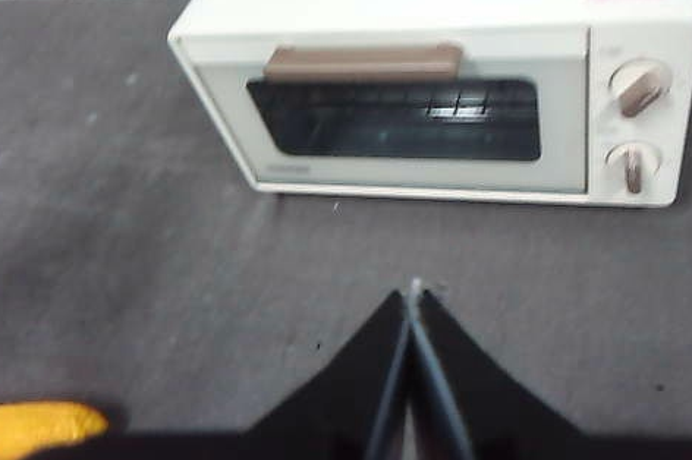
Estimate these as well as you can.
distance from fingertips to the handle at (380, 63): 30.9 cm
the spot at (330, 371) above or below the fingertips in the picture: below
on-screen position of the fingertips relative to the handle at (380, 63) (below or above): below
